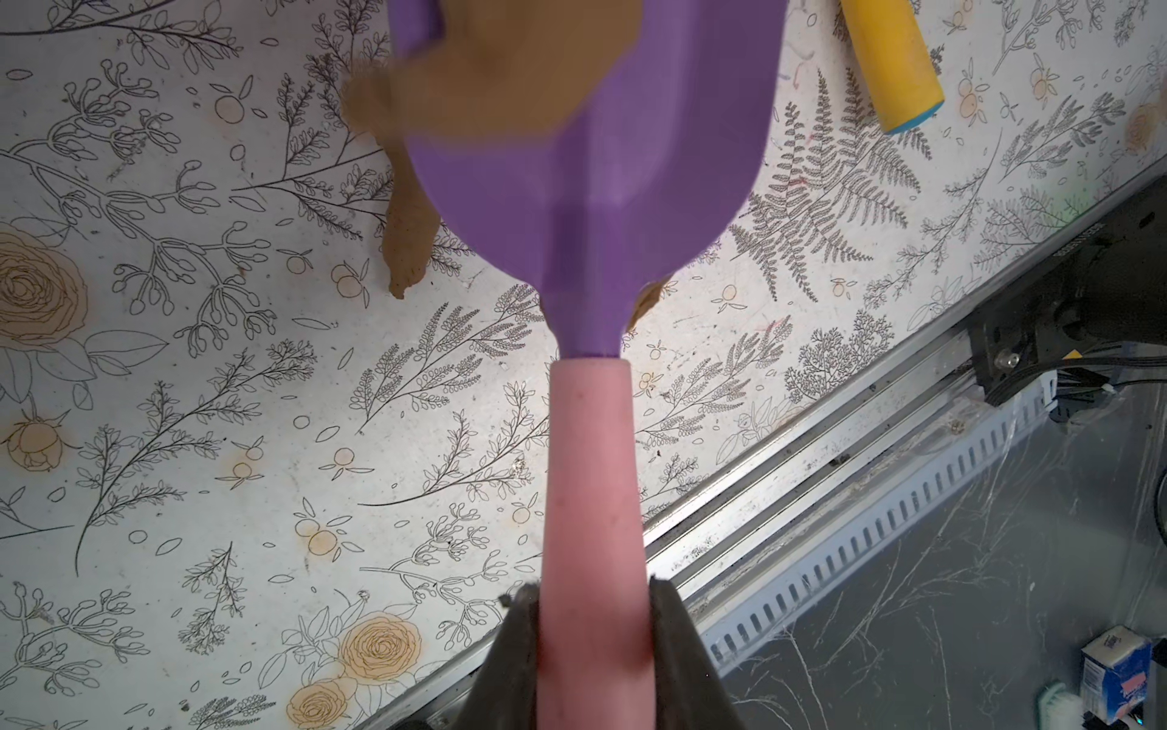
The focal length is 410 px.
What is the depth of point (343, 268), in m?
0.175
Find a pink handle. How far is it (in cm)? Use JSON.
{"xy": [597, 690], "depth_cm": 7.1}
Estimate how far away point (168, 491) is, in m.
0.175
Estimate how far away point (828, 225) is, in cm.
23.5
